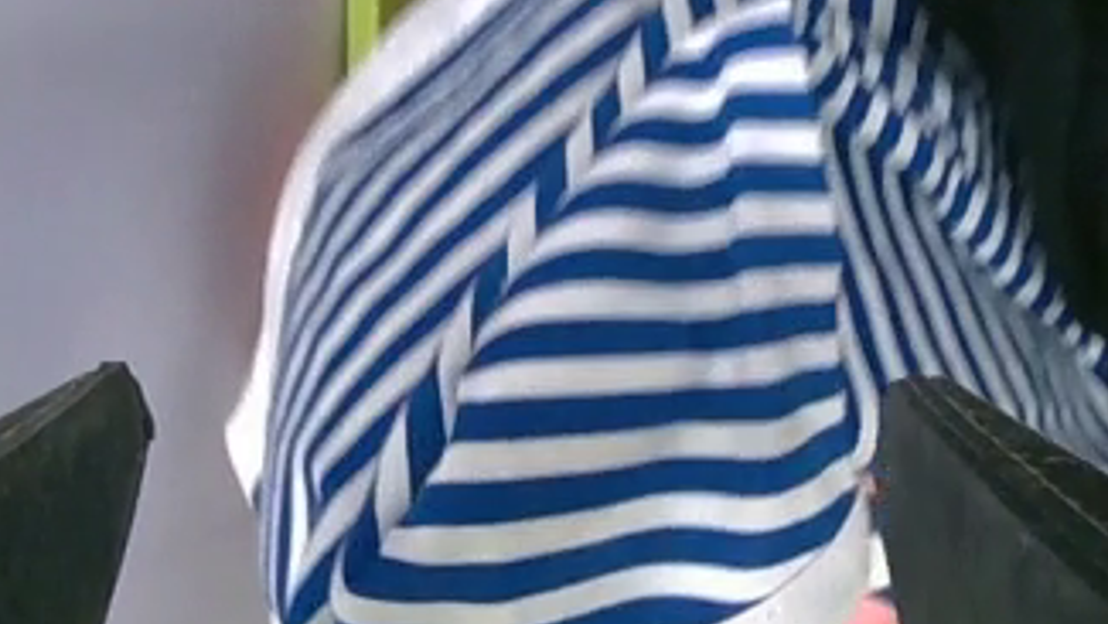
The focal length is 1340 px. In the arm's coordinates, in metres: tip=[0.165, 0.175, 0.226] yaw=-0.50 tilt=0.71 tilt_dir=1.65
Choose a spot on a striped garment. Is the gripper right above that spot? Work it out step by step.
Striped garment: pixel (656, 189)
Spot straight below the gripper: (667, 286)
Offset right in the image: about -0.004 m
Offset up in the image: about 0.012 m
Image right, in the arm's axes = (cos(yaw), sin(yaw)) = (cos(-0.50), sin(-0.50)) = (0.878, -0.479)
Image up, in the arm's axes = (-sin(yaw), cos(yaw)) = (0.479, 0.878)
Move = offset right * image right + offset up * image up = -0.004 * (0.878, -0.479) + 0.012 * (0.479, 0.878) = (0.002, 0.012) m
New position = tip + move = (0.165, 0.175) + (0.002, 0.012) = (0.167, 0.187) m
Distance to move = sqrt(0.002^2 + 0.012^2) = 0.012 m
Lined up (within 0.02 m)? 0.012 < 0.02, so yes
